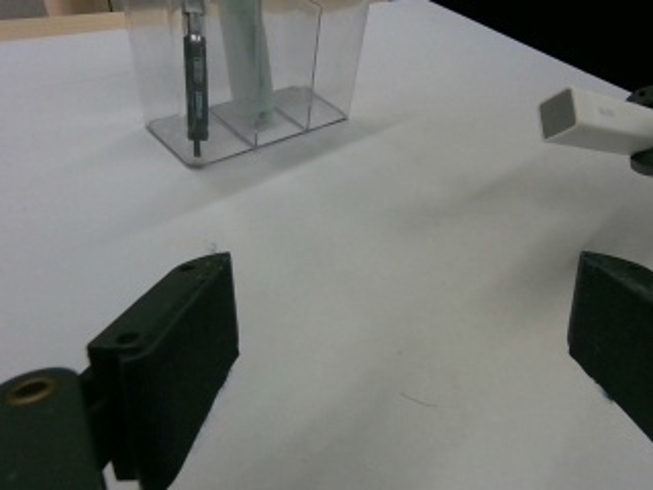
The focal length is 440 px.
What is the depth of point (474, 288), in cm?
22.4
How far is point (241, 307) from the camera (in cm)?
19.0
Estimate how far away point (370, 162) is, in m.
0.291
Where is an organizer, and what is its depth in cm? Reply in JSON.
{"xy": [247, 64], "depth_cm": 23.2}
